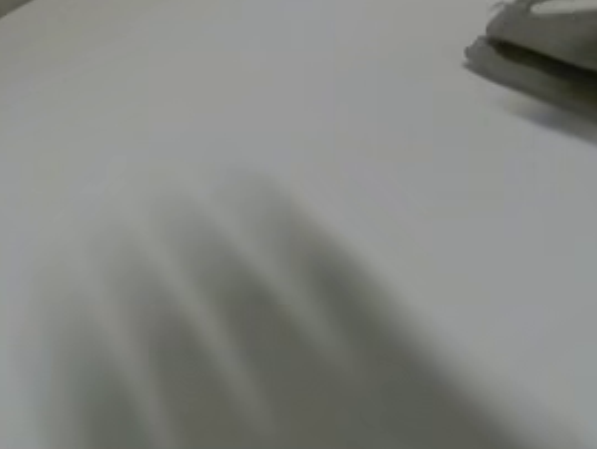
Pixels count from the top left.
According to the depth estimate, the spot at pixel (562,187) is 0.25m from the camera.
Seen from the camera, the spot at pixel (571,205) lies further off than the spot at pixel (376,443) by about 0.03m.
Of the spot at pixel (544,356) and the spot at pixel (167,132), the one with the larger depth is the spot at pixel (167,132).
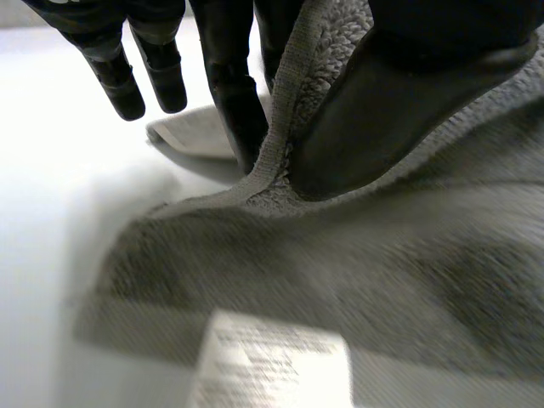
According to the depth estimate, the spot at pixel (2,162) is 0.22m from the camera.
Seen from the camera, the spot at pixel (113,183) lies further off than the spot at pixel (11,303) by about 0.06m.
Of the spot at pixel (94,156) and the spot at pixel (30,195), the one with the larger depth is the spot at pixel (94,156).
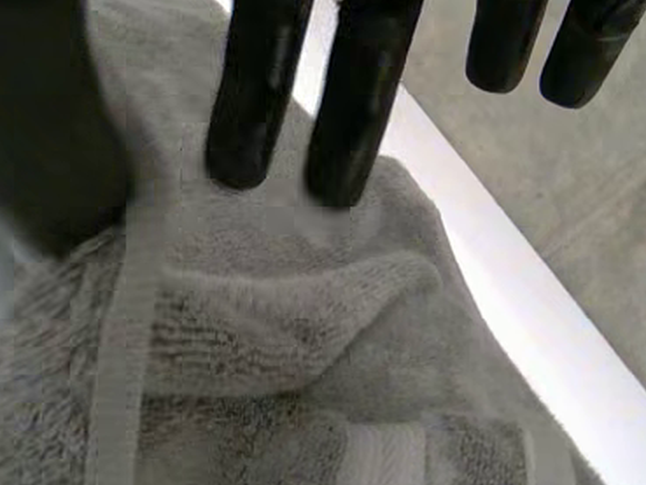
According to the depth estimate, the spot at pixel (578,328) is 0.63m from the camera.
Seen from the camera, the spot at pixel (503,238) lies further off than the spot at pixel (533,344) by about 0.14m.
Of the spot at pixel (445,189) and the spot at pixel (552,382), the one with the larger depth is the spot at pixel (445,189).
